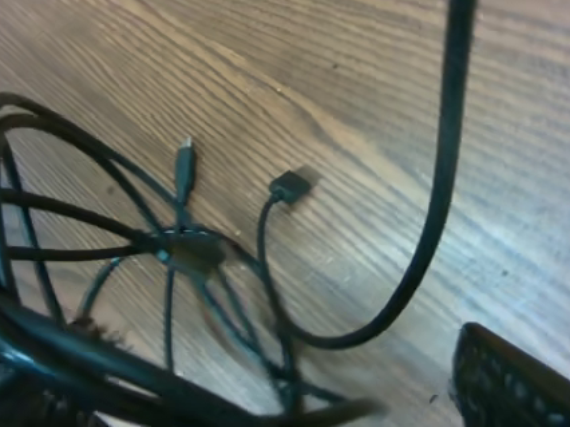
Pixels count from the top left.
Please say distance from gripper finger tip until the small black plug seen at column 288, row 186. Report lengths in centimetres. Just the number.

15

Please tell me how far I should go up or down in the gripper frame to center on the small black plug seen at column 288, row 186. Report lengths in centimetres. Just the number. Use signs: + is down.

3

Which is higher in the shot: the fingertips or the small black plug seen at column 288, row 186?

the small black plug seen at column 288, row 186

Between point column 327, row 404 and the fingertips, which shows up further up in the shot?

the fingertips

